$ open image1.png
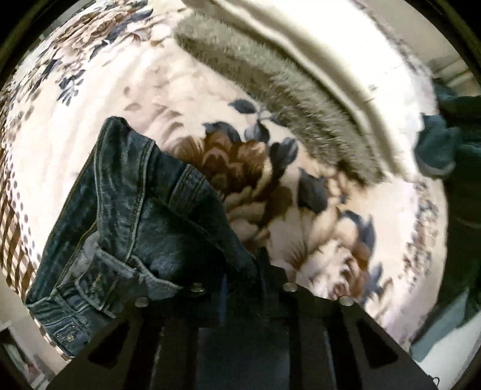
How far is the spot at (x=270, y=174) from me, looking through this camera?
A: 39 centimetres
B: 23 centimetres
B
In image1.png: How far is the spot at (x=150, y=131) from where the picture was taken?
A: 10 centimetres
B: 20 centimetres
B
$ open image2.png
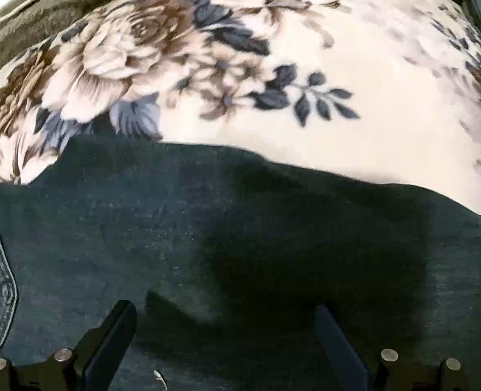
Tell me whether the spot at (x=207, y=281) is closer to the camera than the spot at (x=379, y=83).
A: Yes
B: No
A
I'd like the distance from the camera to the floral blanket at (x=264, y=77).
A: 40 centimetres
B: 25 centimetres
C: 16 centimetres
C
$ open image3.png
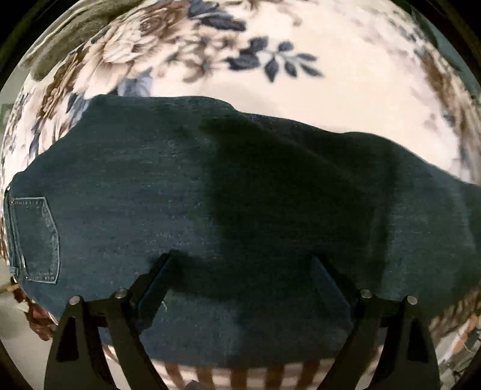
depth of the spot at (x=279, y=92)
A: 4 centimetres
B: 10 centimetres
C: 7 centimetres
B
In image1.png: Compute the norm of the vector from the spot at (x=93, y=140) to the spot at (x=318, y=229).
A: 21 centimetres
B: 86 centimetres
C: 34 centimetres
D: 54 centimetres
C
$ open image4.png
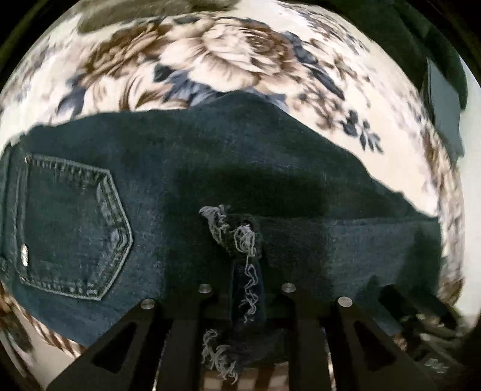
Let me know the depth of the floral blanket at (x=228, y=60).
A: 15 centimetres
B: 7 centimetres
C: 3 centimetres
A
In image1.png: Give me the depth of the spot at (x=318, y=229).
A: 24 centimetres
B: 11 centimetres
A
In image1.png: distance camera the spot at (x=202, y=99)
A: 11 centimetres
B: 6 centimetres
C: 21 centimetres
C
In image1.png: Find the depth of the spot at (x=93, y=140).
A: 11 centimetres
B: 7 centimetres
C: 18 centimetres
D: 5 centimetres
C
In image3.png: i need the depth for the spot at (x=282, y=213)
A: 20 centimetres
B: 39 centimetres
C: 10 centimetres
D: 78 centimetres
C
